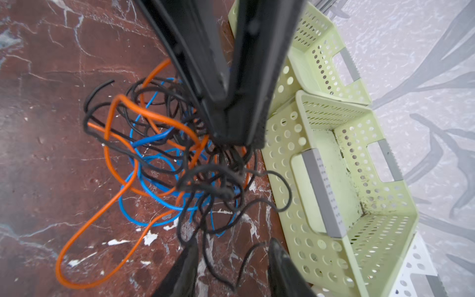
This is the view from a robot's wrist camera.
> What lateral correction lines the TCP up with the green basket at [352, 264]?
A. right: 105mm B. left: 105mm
A
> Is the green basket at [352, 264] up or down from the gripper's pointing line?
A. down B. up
A
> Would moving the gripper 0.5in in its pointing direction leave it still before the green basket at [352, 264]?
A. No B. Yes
B
